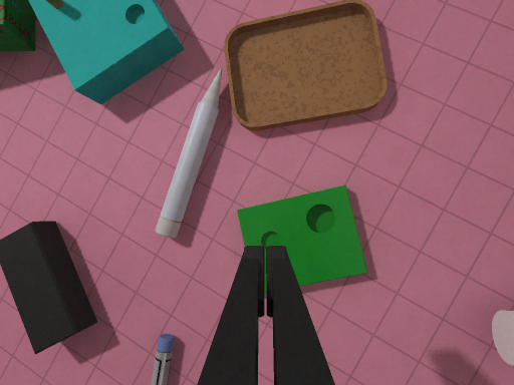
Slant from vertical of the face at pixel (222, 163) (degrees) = 90
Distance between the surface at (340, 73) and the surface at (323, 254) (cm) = 13.2
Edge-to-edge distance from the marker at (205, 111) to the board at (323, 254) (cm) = 3.8
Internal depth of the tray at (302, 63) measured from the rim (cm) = 0.8
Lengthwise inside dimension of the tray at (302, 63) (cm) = 10.6
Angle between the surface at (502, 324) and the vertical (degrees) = 0
